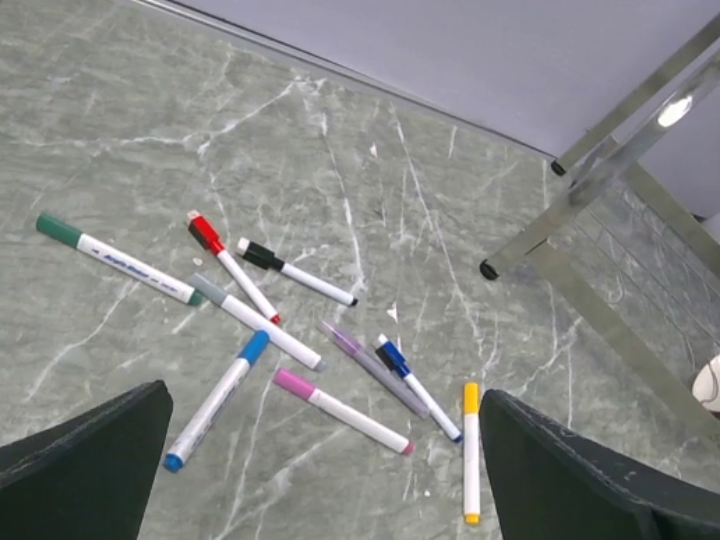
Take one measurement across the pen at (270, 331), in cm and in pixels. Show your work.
Real size: about 12.4 cm
Edges: (190, 276), (323, 368)
Size in pixels = sqrt((323 - 190)^2 + (368 - 276)^2) = 162 px
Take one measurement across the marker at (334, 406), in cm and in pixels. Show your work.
Real size: about 12.3 cm
Edges: (275, 373), (411, 450)
Size in pixels = sqrt((411 - 275)^2 + (450 - 373)^2) = 156 px
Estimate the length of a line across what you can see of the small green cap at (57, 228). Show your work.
Real size: about 3.0 cm
Edges: (38, 220), (79, 239)
Size in pixels = sqrt((79 - 38)^2 + (239 - 220)^2) = 45 px
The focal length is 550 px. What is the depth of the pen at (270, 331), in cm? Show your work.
Depth = focal length * real size / size in pixels = 550 * 12.4 / 162 = 42.1 cm
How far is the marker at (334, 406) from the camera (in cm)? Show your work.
Depth = focal length * real size / size in pixels = 550 * 12.3 / 156 = 43.4 cm
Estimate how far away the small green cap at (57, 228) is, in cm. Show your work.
Depth = focal length * real size / size in pixels = 550 * 3.0 / 45 = 36.7 cm
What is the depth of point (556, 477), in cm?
9.8
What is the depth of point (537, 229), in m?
0.516
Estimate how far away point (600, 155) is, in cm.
70.9
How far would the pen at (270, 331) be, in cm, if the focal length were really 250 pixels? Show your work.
Depth = focal length * real size / size in pixels = 250 * 12.4 / 162 = 19.1 cm
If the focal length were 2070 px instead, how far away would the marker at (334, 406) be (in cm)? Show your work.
Depth = focal length * real size / size in pixels = 2070 * 12.3 / 156 = 163.2 cm
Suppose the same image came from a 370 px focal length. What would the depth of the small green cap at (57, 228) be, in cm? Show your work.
Depth = focal length * real size / size in pixels = 370 * 3.0 / 45 = 24.7 cm
